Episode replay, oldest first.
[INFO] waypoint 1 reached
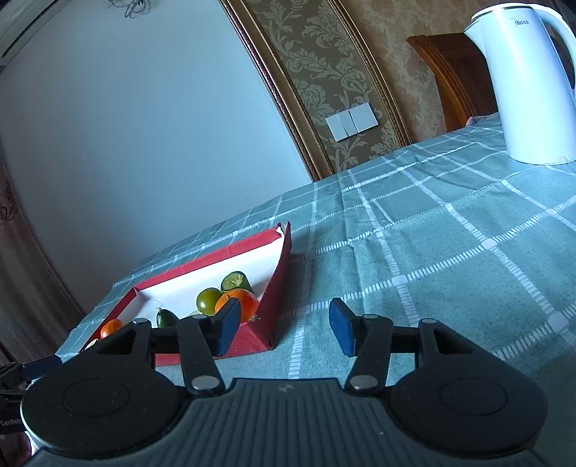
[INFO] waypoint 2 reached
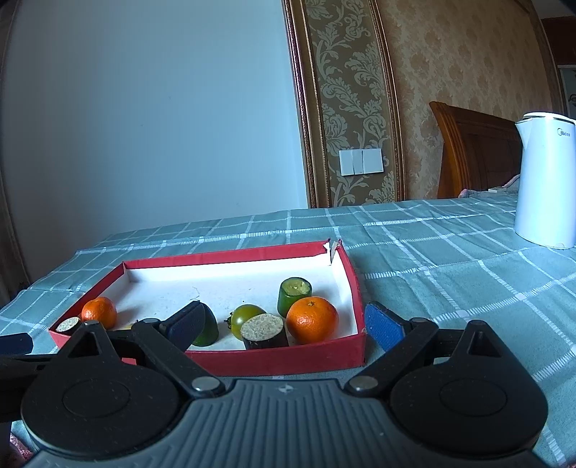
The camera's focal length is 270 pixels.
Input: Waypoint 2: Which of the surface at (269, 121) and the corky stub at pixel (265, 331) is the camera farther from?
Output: the surface at (269, 121)
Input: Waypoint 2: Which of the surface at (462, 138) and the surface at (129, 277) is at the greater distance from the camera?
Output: the surface at (462, 138)
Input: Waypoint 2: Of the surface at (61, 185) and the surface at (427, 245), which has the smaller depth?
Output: the surface at (427, 245)
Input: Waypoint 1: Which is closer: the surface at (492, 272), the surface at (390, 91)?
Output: the surface at (492, 272)
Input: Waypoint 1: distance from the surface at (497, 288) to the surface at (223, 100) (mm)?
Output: 932 millimeters
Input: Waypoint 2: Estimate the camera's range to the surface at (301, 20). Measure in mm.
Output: 698 millimeters
